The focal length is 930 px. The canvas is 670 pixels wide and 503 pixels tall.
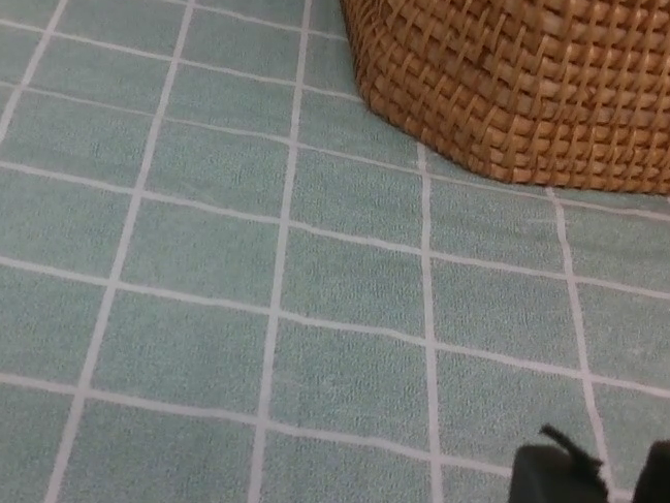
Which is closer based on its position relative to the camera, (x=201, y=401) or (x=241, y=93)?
(x=201, y=401)

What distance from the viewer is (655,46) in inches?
12.16

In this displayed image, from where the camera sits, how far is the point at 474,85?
318 mm

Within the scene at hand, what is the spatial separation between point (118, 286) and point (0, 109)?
0.281 feet

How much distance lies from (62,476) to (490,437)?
4.45 inches

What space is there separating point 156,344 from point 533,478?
0.155 metres

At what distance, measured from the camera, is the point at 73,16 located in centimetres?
34.9

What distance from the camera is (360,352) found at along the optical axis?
26.2cm

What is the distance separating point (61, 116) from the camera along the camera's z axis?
0.304m

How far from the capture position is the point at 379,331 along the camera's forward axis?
0.271 metres

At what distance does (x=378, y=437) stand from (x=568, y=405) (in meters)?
0.060

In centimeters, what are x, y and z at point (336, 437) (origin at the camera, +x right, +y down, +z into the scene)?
(0.0, 4.8, 23.8)

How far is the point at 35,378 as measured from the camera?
0.226 meters

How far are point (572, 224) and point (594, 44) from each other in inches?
2.45

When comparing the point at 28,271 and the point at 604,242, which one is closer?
the point at 28,271

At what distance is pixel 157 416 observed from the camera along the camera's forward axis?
22.8 centimetres

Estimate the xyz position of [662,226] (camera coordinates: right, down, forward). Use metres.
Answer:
(0.116, -0.009, 0.346)

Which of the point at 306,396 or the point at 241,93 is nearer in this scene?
the point at 306,396

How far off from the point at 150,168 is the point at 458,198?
107mm

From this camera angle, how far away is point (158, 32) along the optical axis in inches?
13.98

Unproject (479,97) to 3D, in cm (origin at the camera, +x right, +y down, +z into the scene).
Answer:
(4.8, -5.1, 32.0)
